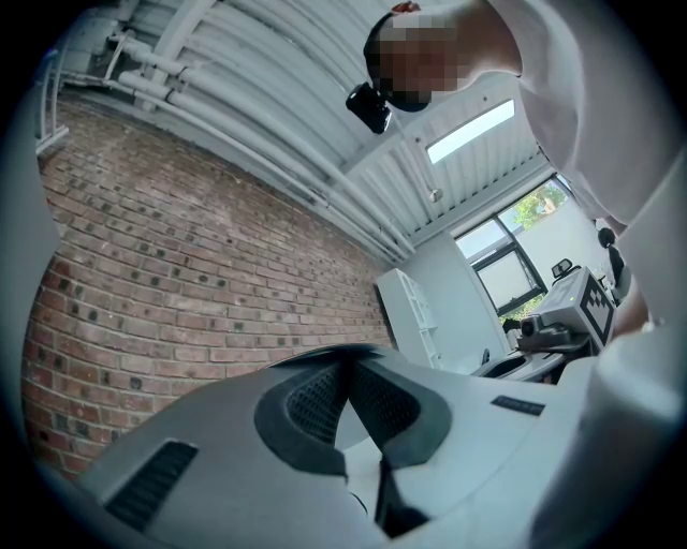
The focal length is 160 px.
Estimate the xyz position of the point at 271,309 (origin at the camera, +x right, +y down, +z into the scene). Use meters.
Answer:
(-0.362, 0.174, 0.731)

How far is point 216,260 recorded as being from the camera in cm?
61.5

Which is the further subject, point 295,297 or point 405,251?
point 405,251

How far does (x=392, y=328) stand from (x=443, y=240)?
6.337 feet

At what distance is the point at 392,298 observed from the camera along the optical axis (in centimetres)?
155.7

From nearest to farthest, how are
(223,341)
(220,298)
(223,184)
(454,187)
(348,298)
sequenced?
(223,341) < (220,298) < (223,184) < (348,298) < (454,187)

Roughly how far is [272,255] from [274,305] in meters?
0.301

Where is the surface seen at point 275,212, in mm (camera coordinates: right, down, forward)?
(-520, -443, 1093)

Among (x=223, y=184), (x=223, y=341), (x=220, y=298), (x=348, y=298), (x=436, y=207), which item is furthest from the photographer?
(x=436, y=207)

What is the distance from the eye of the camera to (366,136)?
1.322 m

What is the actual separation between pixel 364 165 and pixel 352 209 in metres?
0.454

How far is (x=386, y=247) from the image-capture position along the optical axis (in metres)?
2.434

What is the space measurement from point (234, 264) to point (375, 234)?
172.7 cm

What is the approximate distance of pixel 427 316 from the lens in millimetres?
1760

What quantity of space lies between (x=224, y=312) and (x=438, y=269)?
8.895 ft

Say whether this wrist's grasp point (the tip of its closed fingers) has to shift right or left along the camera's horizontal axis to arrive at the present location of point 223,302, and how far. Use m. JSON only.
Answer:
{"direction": "left", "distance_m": 0.508}

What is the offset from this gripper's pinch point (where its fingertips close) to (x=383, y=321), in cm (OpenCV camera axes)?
(36.2, 42.5, 145.3)

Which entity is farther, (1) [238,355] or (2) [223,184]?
(2) [223,184]

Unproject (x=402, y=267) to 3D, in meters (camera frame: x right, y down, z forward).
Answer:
(0.979, -0.102, 2.790)

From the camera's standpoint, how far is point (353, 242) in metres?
1.955

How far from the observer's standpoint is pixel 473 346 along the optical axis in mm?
1765

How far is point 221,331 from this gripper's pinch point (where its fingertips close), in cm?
65.0

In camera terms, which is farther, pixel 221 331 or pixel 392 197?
pixel 392 197

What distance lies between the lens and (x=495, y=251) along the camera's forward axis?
2136mm

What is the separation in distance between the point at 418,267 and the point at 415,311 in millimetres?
1372

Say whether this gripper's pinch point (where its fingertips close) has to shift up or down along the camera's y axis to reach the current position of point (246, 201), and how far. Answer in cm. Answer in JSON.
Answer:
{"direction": "up", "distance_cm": 52.5}

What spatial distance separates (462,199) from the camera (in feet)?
7.470
